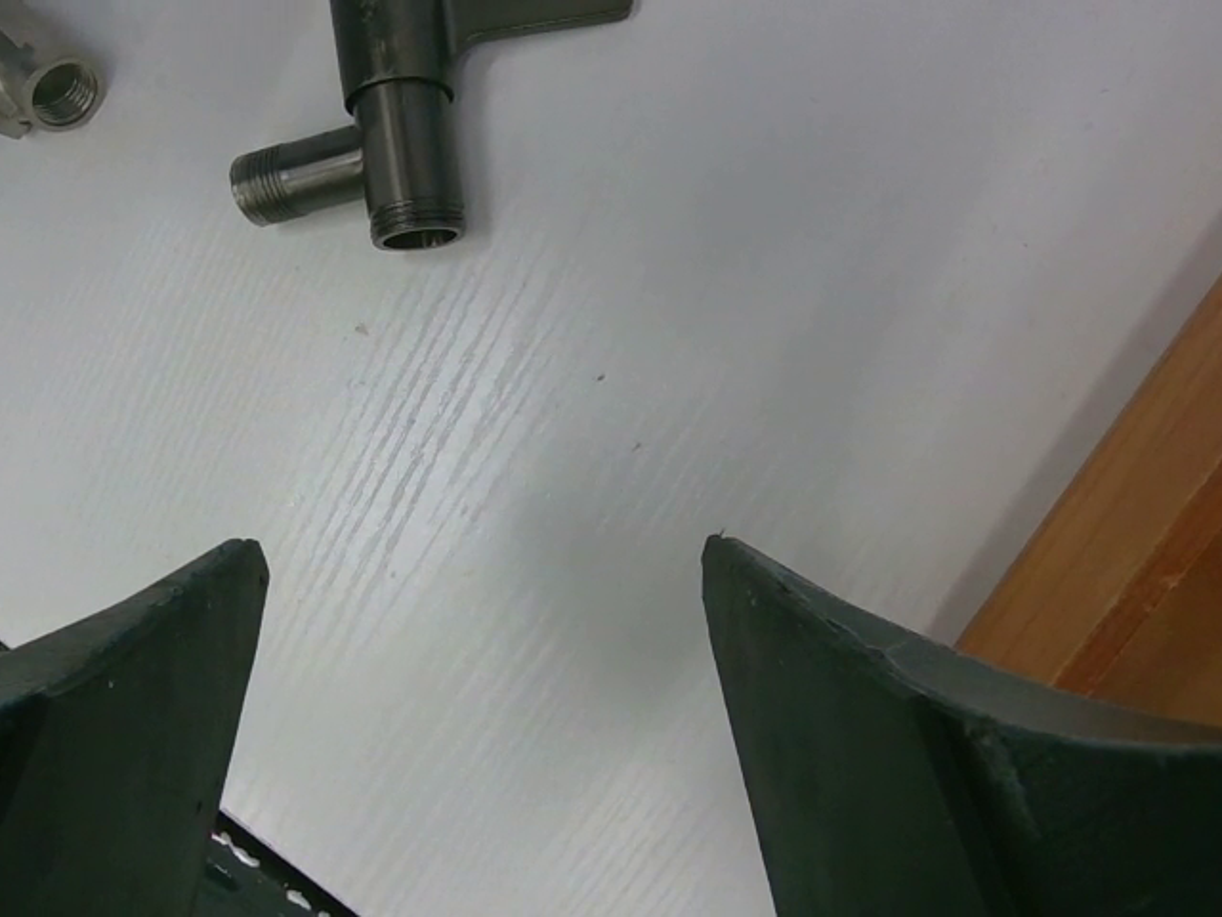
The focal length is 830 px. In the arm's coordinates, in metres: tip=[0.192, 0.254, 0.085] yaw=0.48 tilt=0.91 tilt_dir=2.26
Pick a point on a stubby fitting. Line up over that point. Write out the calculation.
Stubby fitting: at (18, 77)
Spot straight below the gripper: (556, 521)
Offset right in the picture ≈ -0.154 m
Offset up in the picture ≈ 0.129 m
Picture right, in the arm's axes = (cos(yaw), sin(yaw)) = (cos(0.48), sin(0.48)) = (0.887, 0.462)
Picture up, in the arm's axes = (-sin(yaw), cos(yaw)) = (-0.462, 0.887)
Move = offset right · picture right + offset up · picture up = -0.154 · (0.887, 0.462) + 0.129 · (-0.462, 0.887) = (-0.196, 0.043) m
Target = tip + move = (0.192, 0.254) + (-0.196, 0.043) = (-0.004, 0.297) m
Distance to move = √((-0.196)² + 0.043²) = 0.201 m
Lined up already (within 0.02 m)? 0.201 ≥ 0.02, so no
